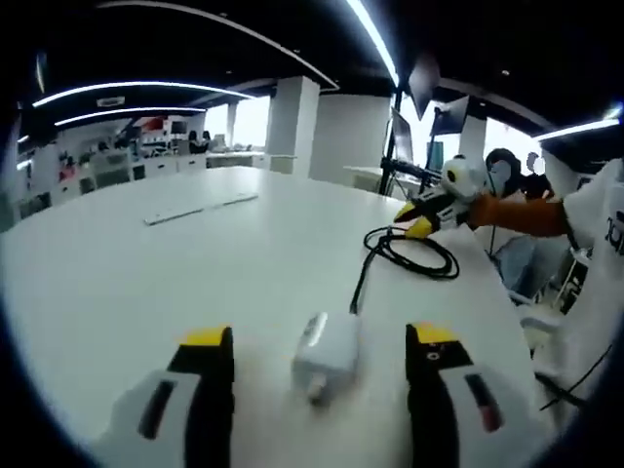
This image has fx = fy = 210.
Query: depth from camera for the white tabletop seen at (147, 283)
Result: 16.0 cm
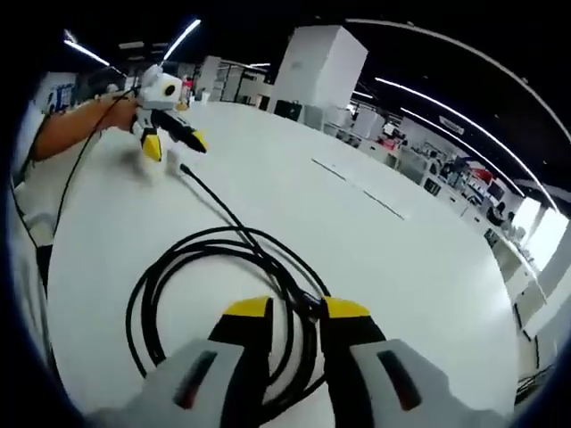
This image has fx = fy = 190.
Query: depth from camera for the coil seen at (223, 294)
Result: 13.4 cm
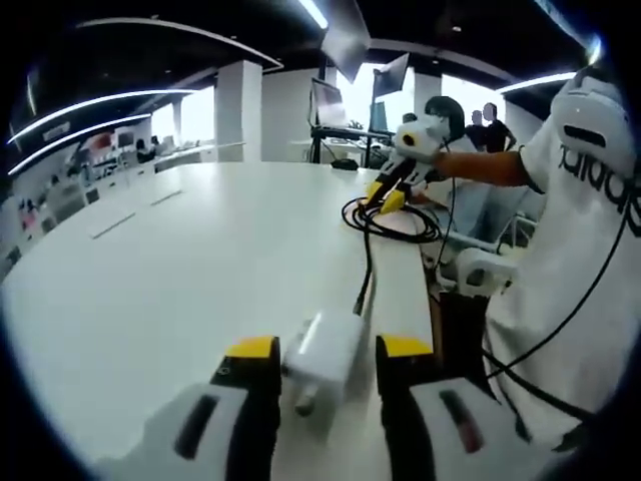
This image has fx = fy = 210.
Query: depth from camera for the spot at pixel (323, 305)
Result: 17.2 cm
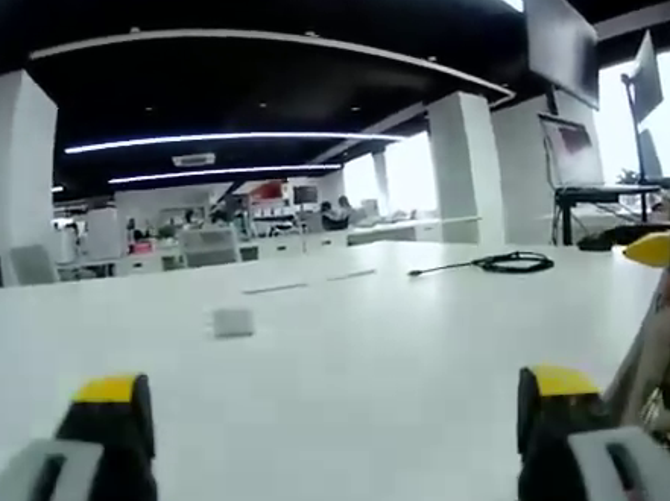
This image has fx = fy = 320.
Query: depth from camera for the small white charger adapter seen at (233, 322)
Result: 37.0 cm
